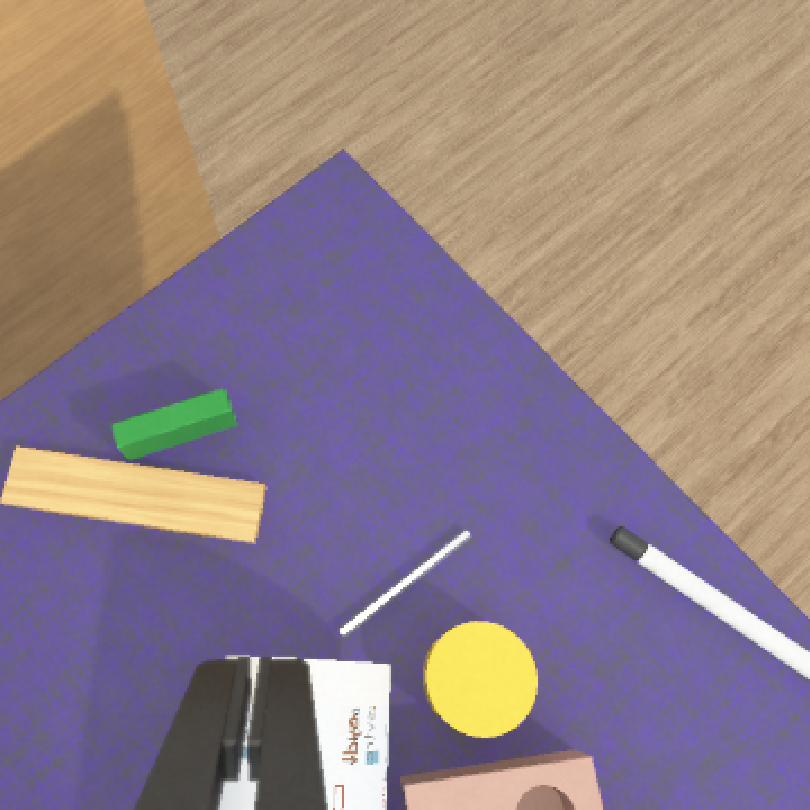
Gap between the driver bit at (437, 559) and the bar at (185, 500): 5 centimeters
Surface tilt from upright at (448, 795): 90 degrees
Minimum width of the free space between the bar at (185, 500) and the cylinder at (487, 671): 9 centimeters
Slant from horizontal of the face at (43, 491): 0 degrees
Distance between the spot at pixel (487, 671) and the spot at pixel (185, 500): 15 centimeters
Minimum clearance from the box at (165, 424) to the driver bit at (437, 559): 10 centimeters
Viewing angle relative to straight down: 18 degrees
